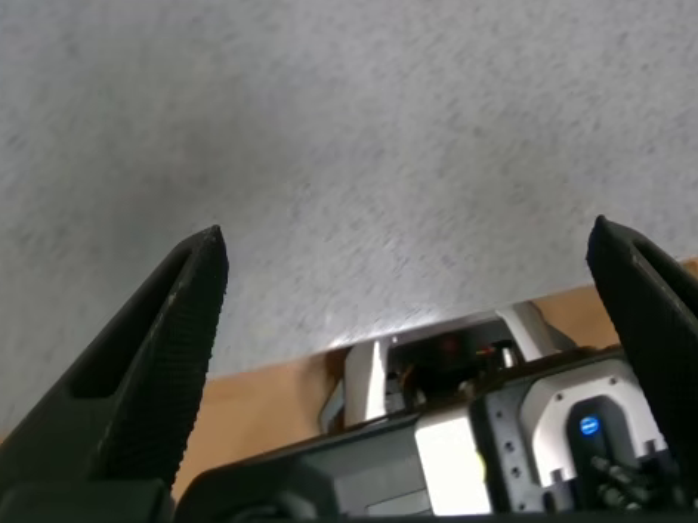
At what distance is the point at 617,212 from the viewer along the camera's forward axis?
0.429 meters

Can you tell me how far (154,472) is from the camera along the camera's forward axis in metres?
0.080

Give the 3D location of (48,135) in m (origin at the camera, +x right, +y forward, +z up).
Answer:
(-0.237, 0.386, 0.100)

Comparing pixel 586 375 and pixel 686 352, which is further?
pixel 586 375

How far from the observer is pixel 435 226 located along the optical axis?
1.361ft

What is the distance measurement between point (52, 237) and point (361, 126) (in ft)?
0.868

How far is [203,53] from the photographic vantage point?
1.295 feet

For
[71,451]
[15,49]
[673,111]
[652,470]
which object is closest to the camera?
[71,451]

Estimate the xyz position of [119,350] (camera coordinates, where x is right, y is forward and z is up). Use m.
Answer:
(-0.039, 0.083, -0.015)

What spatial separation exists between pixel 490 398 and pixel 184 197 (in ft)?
1.127

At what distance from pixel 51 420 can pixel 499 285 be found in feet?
1.291

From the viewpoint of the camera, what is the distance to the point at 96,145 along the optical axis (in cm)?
38.9

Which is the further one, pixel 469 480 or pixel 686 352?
pixel 469 480

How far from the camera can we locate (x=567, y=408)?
1.520 ft

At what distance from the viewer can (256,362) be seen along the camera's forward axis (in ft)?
1.325

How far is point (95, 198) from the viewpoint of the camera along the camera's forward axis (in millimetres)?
390

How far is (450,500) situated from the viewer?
439 mm

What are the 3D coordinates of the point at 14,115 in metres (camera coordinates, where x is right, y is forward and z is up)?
(-0.262, 0.384, 0.114)

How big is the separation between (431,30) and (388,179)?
0.136 m

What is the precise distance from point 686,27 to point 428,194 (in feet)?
0.979

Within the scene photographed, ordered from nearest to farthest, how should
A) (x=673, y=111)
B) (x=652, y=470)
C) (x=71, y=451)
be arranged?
1. (x=71, y=451)
2. (x=673, y=111)
3. (x=652, y=470)

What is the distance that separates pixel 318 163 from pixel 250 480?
29.1 centimetres

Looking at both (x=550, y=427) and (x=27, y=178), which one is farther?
(x=550, y=427)
